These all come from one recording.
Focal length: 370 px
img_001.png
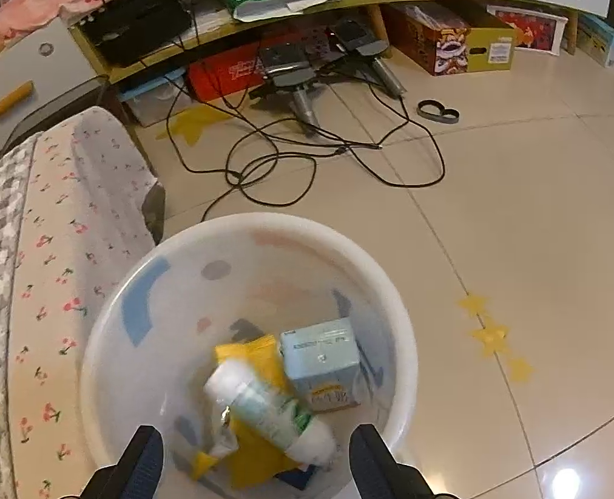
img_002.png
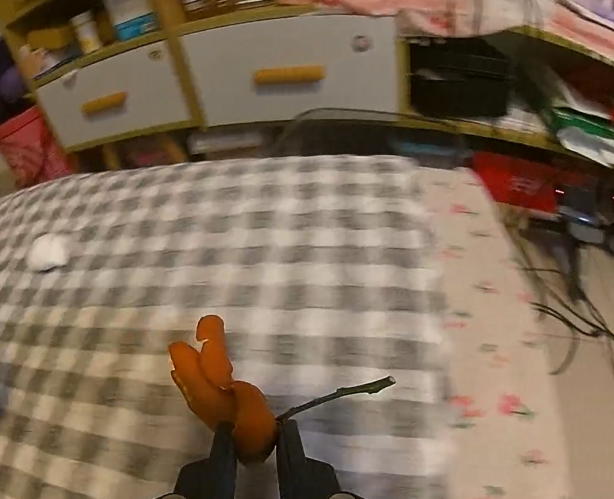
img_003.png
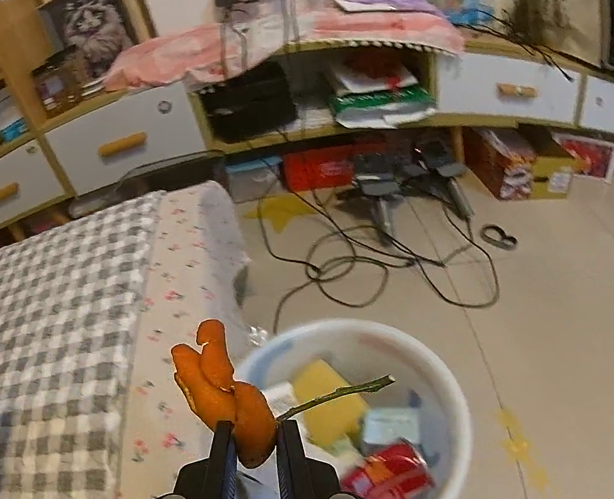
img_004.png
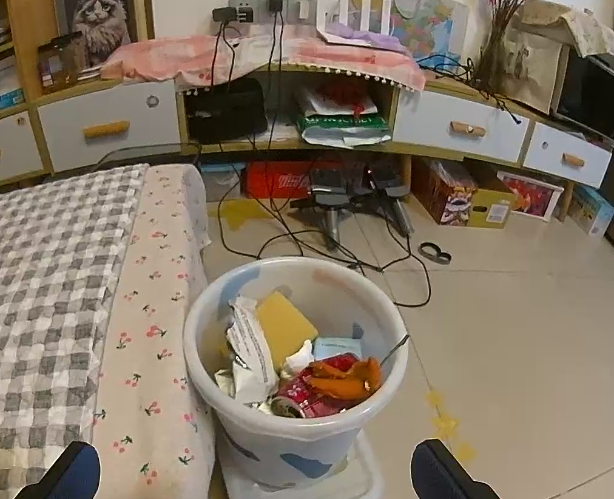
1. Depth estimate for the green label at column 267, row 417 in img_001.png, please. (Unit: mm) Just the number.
240
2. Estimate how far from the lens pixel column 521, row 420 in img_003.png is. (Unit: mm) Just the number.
489
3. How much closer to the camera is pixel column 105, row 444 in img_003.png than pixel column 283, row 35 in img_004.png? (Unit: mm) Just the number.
658
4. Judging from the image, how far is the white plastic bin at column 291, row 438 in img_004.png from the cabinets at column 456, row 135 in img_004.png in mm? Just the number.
1012
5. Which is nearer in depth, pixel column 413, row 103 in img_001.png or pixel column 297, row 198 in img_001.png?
pixel column 297, row 198 in img_001.png
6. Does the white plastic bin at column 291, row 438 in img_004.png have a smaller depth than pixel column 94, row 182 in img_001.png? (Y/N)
Y
